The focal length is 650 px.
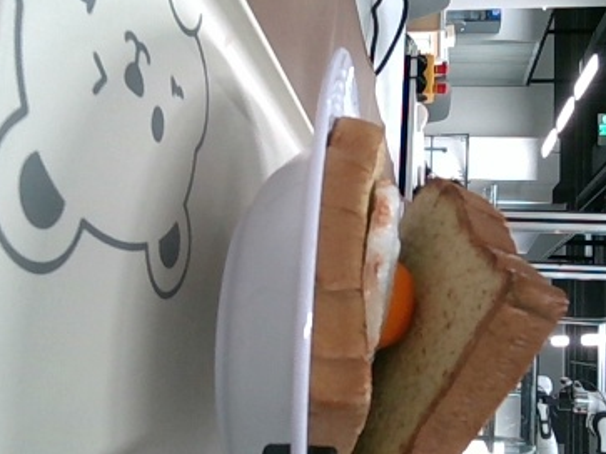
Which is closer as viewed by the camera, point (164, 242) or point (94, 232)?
point (94, 232)

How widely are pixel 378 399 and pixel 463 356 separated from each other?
0.04 meters

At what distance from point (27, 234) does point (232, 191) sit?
138mm

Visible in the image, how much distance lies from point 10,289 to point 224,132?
0.14 metres

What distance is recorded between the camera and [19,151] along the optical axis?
0.449 ft

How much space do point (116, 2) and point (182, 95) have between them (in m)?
0.05

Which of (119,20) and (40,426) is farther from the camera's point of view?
(119,20)

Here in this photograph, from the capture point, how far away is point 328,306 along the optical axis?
157mm

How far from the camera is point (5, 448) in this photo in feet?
0.43

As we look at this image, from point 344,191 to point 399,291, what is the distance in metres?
0.04

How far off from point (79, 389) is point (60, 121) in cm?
6.4

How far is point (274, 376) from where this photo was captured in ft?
0.52

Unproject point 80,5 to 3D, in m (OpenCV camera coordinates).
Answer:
(-0.052, -0.052, 0.159)

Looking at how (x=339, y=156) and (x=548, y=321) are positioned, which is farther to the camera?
(x=339, y=156)

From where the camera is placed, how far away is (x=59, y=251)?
15.1cm

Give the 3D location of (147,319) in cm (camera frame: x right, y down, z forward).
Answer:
(-4.6, 2.8, 19.6)

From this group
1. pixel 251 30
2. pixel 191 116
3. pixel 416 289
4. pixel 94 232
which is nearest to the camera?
pixel 94 232

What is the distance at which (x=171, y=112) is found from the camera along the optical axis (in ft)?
0.69

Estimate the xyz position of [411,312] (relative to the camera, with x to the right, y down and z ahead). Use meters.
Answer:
(0.032, 0.025, 0.188)

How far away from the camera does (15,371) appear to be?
135 mm

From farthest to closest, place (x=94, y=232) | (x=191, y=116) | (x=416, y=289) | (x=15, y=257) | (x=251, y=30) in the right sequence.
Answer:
(x=251, y=30) > (x=191, y=116) > (x=416, y=289) > (x=94, y=232) > (x=15, y=257)

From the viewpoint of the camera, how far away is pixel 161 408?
20.6cm

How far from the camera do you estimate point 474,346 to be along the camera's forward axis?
15.0cm
